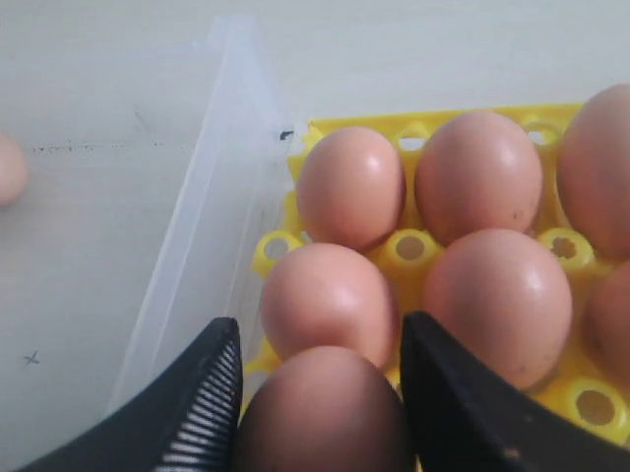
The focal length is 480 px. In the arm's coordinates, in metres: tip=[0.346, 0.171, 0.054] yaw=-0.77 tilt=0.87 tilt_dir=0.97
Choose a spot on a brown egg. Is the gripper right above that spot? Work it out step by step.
Brown egg: at (479, 169)
Going straight down, the gripper lands at: (319, 353)
Offset right in the picture ~ 0.048 m
Offset up in the picture ~ 0.059 m
Picture right, in the arm's axes = (cos(yaw), sin(yaw)) = (cos(-0.77), sin(-0.77)) = (0.718, -0.696)
Picture up, in the arm's axes = (-sin(yaw), cos(yaw)) = (0.696, 0.718)
Move = offset right * picture right + offset up * picture up = 0.048 * (0.718, -0.696) + 0.059 * (0.696, 0.718) = (0.076, 0.009) m
Target = tip + move = (0.346, 0.171) + (0.076, 0.009) = (0.422, 0.180) m
Distance to move = sqrt(0.076**2 + 0.009**2) = 0.077 m
Lined up (within 0.02 m)? 0.077 >= 0.02, so no
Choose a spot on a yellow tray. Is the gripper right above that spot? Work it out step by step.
Yellow tray: at (578, 392)
Going straight down, the gripper lands at: (319, 353)
Offset right in the picture ~ 0.066 m
Offset up in the picture ~ -0.006 m
Picture right, in the arm's axes = (cos(yaw), sin(yaw)) = (cos(-0.77), sin(-0.77)) = (0.718, -0.696)
Picture up, in the arm's axes = (-sin(yaw), cos(yaw)) = (0.696, 0.718)
Move = offset right * picture right + offset up * picture up = 0.066 * (0.718, -0.696) + (-0.006) * (0.696, 0.718) = (0.043, -0.050) m
Target = tip + move = (0.346, 0.171) + (0.043, -0.050) = (0.389, 0.121) m
Distance to move = sqrt(0.043**2 + (-0.050)**2) = 0.066 m
Lined up (within 0.02 m)? 0.066 >= 0.02, so no
